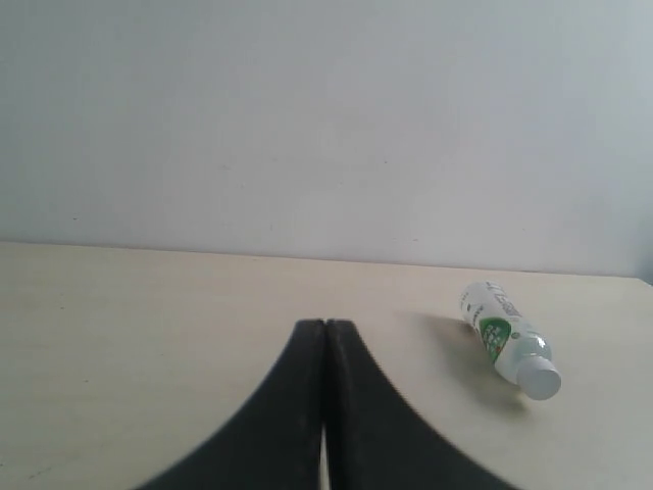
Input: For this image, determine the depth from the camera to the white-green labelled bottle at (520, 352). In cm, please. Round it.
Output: ~54cm
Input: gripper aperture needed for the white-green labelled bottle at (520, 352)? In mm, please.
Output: ~57mm
